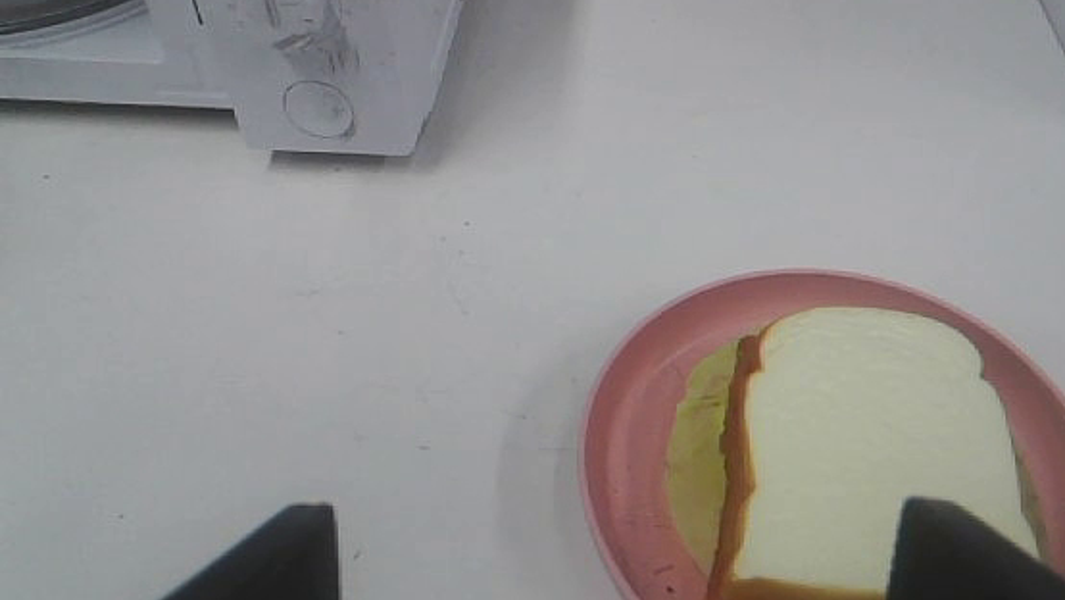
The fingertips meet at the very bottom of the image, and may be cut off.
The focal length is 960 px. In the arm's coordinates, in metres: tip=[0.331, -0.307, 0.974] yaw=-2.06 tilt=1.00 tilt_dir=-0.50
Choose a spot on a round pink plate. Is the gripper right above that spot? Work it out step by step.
Round pink plate: pixel (637, 452)
Spot straight below the gripper: below the picture
Error right in the picture ≈ 0.020 m
Error up in the picture ≈ 0.154 m
Picture right, in the arm's axes = (cos(yaw), sin(yaw)) = (cos(-2.06), sin(-2.06)) = (-0.470, -0.883)
Picture up, in the arm's axes = (-sin(yaw), cos(yaw)) = (0.883, -0.470)
Move = error right × picture right + error up × picture up = 0.020 × (-0.470, -0.883) + 0.154 × (0.883, -0.470) = (0.127, -0.090) m
Goal = tip + move = (0.331, -0.307) + (0.127, -0.090) = (0.458, -0.397) m
Length of the move = √(0.127² + (-0.090)²) = 0.156 m
Lined up (within 0.02 m)? 0.156 ≥ 0.02, so no
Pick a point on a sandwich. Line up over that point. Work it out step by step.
Sandwich: pixel (856, 474)
Spot straight below the gripper: below the picture
Error right in the picture ≈ 0.098 m
Error up in the picture ≈ 0.119 m
Picture right, in the arm's axes = (cos(yaw), sin(yaw)) = (cos(-2.06), sin(-2.06)) = (-0.470, -0.883)
Picture up, in the arm's axes = (-sin(yaw), cos(yaw)) = (0.883, -0.470)
Move = error right × picture right + error up × picture up = 0.098 × (-0.470, -0.883) + 0.119 × (0.883, -0.470) = (0.059, -0.142) m
Goal = tip + move = (0.331, -0.307) + (0.059, -0.142) = (0.390, -0.449) m
Length of the move = √(0.059² + (-0.142)²) = 0.154 m
Lined up before the move (within 0.02 m)? 0.154 ≥ 0.02, so no
